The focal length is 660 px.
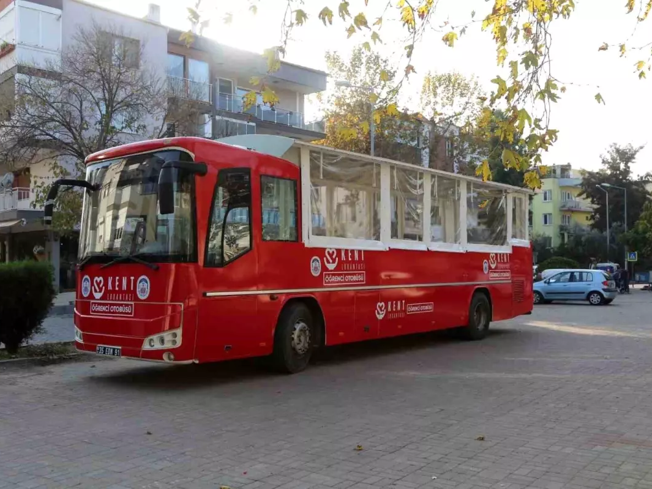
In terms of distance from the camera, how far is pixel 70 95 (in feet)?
60.1

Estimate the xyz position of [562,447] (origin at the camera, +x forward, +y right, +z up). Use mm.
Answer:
(5998, 2145, -1835)

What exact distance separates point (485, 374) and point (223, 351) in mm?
4086

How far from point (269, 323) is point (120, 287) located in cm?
212

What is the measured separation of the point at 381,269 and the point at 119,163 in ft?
16.1

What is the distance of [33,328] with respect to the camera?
1140cm

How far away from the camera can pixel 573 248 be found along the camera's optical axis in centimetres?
6411

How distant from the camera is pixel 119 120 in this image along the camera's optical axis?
20.2m

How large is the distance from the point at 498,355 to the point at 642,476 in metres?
7.32

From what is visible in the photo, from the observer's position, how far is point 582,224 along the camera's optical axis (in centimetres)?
8012

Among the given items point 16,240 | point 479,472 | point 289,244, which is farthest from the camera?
point 16,240

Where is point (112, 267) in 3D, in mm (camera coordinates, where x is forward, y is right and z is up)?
(8832, -2868, -304)

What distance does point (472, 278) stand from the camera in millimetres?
14524

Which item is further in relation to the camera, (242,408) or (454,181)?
(454,181)

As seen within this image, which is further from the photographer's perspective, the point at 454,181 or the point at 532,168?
the point at 454,181

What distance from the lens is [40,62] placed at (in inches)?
1013

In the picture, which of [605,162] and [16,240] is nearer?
[16,240]

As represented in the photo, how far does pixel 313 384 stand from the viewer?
30.5ft

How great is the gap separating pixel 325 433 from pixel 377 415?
968mm

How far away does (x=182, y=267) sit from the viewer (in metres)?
8.36

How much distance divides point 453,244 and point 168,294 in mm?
7334

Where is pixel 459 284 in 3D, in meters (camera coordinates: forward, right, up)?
(14.04, 2.83, -0.84)

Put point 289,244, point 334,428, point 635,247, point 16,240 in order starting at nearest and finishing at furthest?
point 334,428
point 289,244
point 16,240
point 635,247
